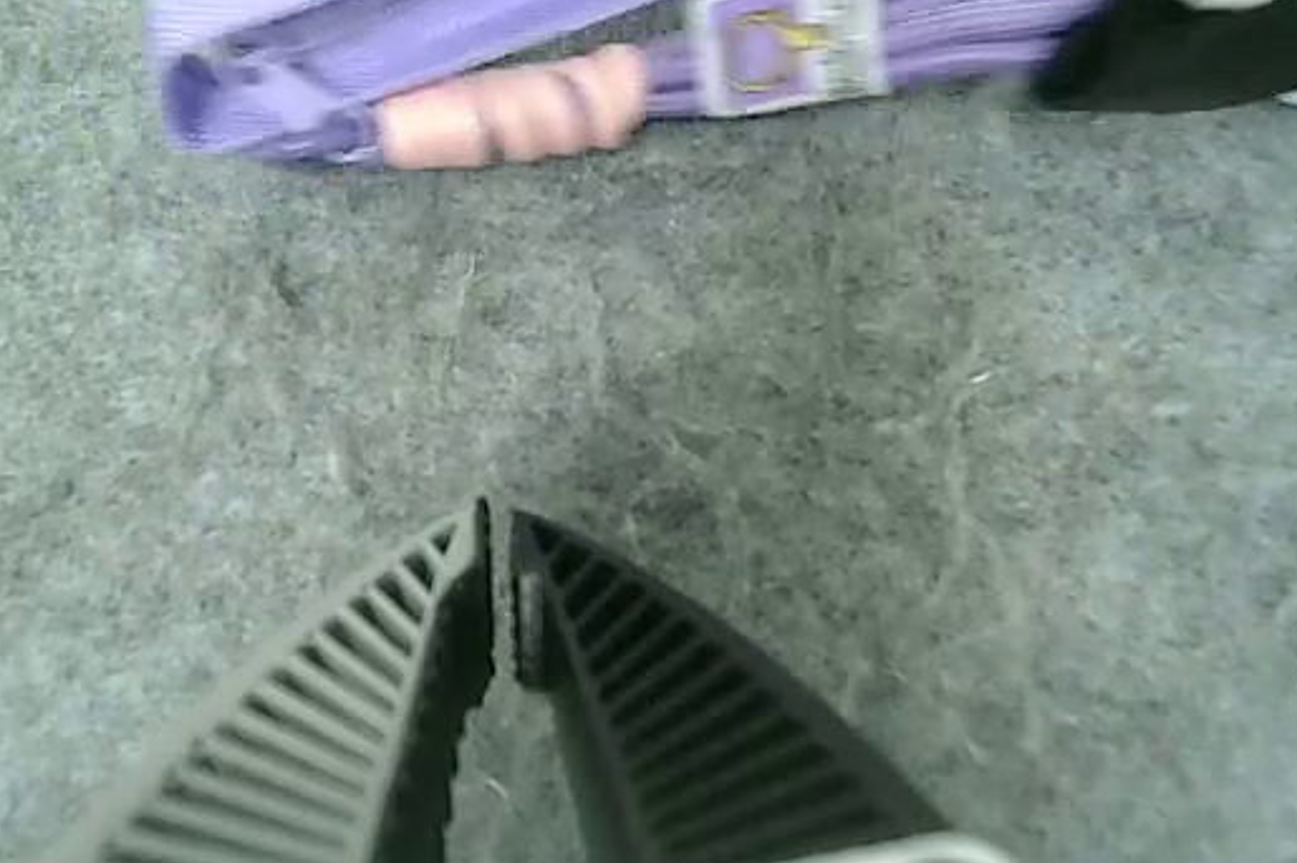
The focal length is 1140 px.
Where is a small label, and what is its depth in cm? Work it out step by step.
Position in the image: (783, 36)
Edge pixels: (691, 34), (878, 4)
Apparent size = √((878 - 691)² + (34 - 4)²) = 189 px
Real size ≈ 2.9 cm
Distance = focal length × real size / apparent size = 1140 × 2.9 / 189 = 17.5 cm
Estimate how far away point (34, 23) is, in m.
0.201
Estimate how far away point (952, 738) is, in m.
0.157
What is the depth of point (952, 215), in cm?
19.0
